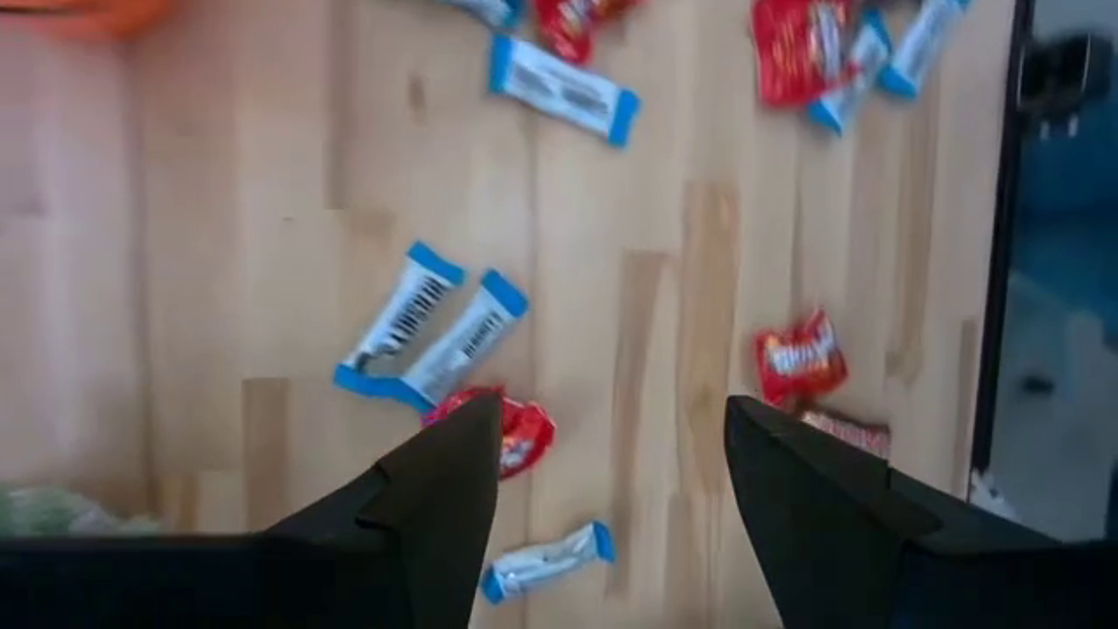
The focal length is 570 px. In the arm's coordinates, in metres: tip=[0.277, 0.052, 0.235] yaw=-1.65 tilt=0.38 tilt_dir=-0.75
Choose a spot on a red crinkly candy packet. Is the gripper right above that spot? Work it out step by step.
Red crinkly candy packet: pixel (800, 364)
Where the gripper would land: (488, 331)
Error right in the image ≈ 0.211 m
Error up in the image ≈ -0.026 m
Image right, in the arm's axes = (cos(yaw), sin(yaw)) = (cos(-1.65), sin(-1.65)) = (-0.079, -0.997)
Image up, in the arm's axes = (-sin(yaw), cos(yaw)) = (0.997, -0.079)
Move = error right × image right + error up × image up = 0.211 × (-0.079, -0.997) + (-0.026) × (0.997, -0.079) = (-0.043, -0.208) m
Goal = tip + move = (0.277, 0.052) + (-0.043, -0.208) = (0.234, -0.156) m
Length of the move = √((-0.043)² + (-0.208)²) = 0.212 m
Lined up (within 0.02 m)? 0.212 ≥ 0.02, so no
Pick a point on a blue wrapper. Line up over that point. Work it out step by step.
Blue wrapper: pixel (533, 77)
Where the gripper would land: (488, 331)
Error right in the image ≈ 0.026 m
Error up in the image ≈ 0.147 m
Image right, in the arm's axes = (cos(yaw), sin(yaw)) = (cos(-1.65), sin(-1.65)) = (-0.079, -0.997)
Image up, in the arm's axes = (-sin(yaw), cos(yaw)) = (0.997, -0.079)
Move = error right × image right + error up × image up = 0.026 × (-0.079, -0.997) + 0.147 × (0.997, -0.079) = (0.145, -0.038) m
Goal = tip + move = (0.277, 0.052) + (0.145, -0.038) = (0.422, 0.014) m
Length of the move = √(0.145² + (-0.038)²) = 0.150 m
Already lined up (within 0.02 m)? 0.150 ≥ 0.02, so no
